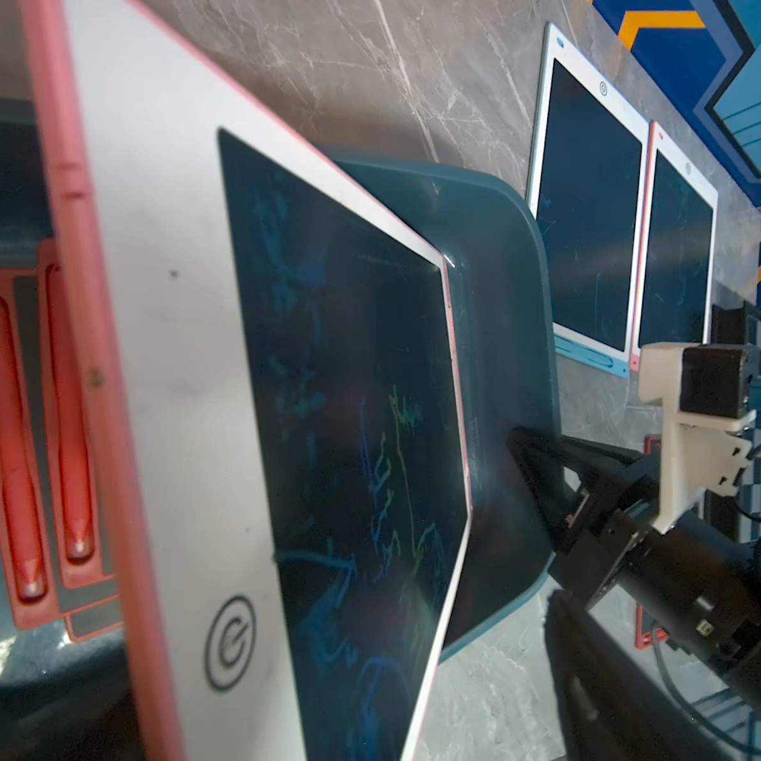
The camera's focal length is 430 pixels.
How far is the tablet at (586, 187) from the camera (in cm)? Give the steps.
True size ≈ 28.3 cm
Edge pixels: (572, 357), (596, 69)
Apparent size = √((596 − 572)² + (357 − 69)²) = 289 px
Depth = focal length × true size ÷ apparent size = 430 × 28.3 ÷ 289 = 42.1 cm
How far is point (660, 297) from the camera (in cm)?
50.8
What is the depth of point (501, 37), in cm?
36.2
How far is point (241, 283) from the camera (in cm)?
7.4
